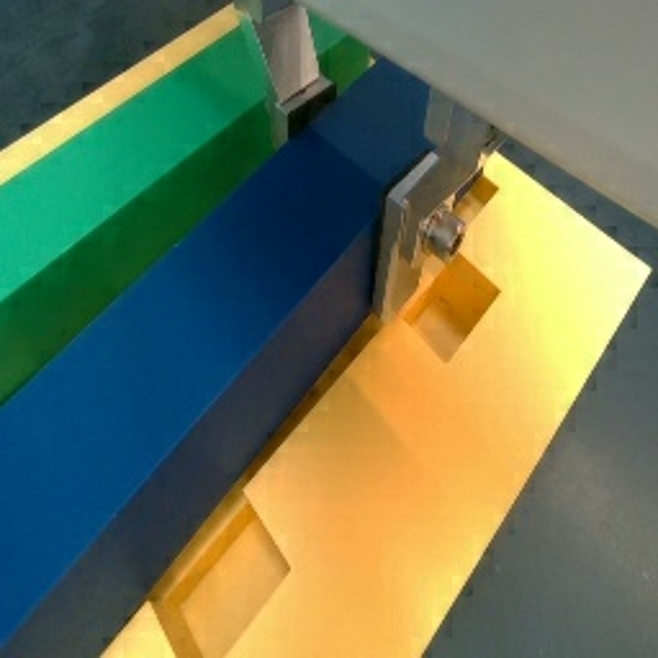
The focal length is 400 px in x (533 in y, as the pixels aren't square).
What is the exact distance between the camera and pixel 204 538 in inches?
4.89

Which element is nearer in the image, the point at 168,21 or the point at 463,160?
the point at 463,160

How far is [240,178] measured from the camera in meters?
0.163

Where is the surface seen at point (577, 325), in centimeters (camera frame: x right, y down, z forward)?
(9.0, -0.2, 14.0)

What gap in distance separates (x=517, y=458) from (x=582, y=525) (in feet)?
0.233

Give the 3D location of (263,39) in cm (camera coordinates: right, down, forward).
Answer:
(-1.7, -6.3, 11.4)

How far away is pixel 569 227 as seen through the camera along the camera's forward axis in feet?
0.519

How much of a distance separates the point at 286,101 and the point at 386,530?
3.93 inches

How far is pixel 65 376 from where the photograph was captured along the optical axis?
8.9cm

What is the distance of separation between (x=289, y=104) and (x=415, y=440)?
8.6cm

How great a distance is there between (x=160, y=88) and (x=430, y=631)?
0.547ft

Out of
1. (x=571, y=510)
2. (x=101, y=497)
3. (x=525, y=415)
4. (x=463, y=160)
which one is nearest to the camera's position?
(x=101, y=497)

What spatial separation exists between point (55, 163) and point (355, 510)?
135 millimetres

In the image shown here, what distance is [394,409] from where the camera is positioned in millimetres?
130

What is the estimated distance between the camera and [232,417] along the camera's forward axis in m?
0.098

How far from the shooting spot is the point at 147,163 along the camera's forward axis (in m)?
0.139

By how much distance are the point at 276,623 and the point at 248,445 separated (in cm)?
3.6

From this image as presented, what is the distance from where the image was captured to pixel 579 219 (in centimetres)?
16.0

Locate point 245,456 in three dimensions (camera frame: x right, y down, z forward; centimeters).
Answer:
(-2.2, 2.7, 11.5)

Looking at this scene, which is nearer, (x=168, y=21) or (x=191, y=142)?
(x=191, y=142)

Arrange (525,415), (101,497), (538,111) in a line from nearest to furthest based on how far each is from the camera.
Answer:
1. (538,111)
2. (101,497)
3. (525,415)

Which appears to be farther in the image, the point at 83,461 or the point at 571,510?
the point at 571,510

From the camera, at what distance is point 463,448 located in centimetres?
12.4
